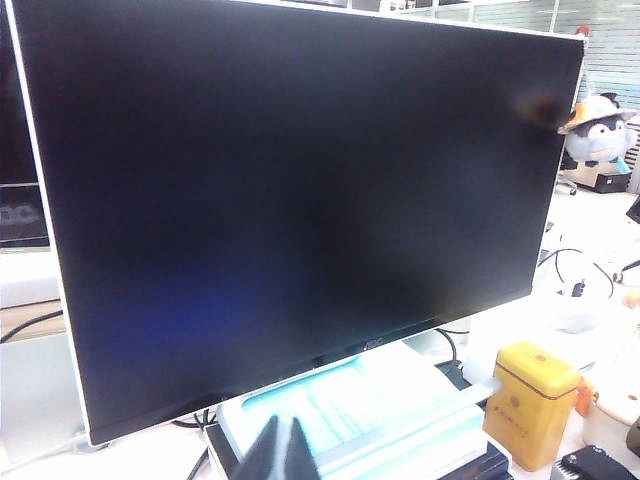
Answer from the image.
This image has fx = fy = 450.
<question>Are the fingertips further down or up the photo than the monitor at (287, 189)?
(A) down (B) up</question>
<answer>A</answer>
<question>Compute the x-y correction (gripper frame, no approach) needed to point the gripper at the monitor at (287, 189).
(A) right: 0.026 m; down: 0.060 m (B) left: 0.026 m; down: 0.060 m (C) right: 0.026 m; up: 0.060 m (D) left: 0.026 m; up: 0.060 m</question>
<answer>B</answer>
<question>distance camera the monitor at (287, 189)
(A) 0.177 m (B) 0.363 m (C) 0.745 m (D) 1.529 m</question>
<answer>B</answer>
